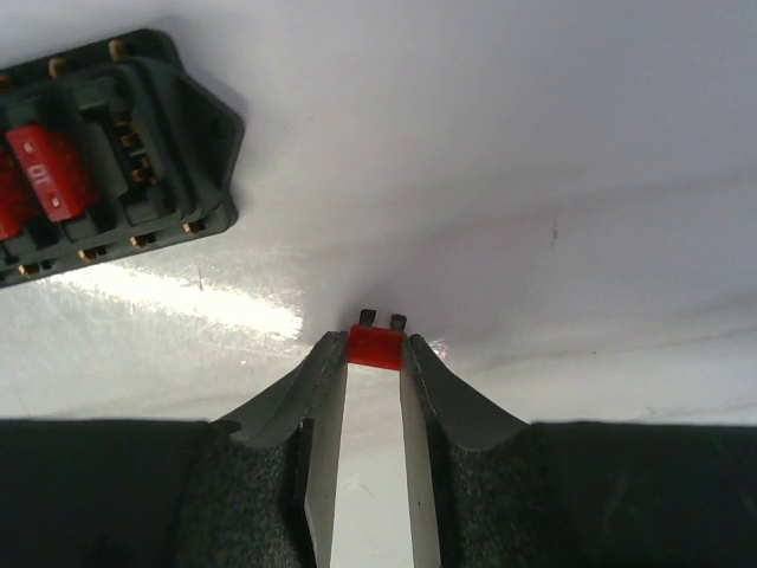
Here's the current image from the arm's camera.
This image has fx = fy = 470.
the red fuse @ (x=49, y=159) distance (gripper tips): 94 millimetres.
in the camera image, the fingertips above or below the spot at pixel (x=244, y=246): Below.
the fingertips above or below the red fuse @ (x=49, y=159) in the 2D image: Below.
